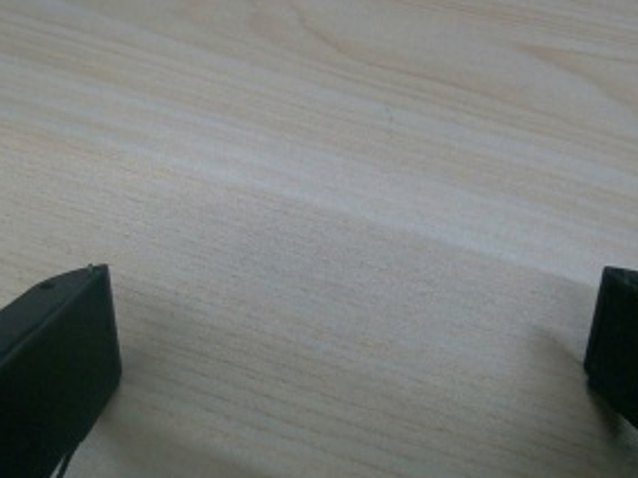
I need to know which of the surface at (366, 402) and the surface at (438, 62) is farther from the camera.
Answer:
It would be the surface at (438, 62).
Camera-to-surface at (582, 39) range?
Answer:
Around 14.9 cm.
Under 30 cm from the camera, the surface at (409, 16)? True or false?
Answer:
true
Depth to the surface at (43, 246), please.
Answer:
11.1 cm or so.
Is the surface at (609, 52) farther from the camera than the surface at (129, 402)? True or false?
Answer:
true
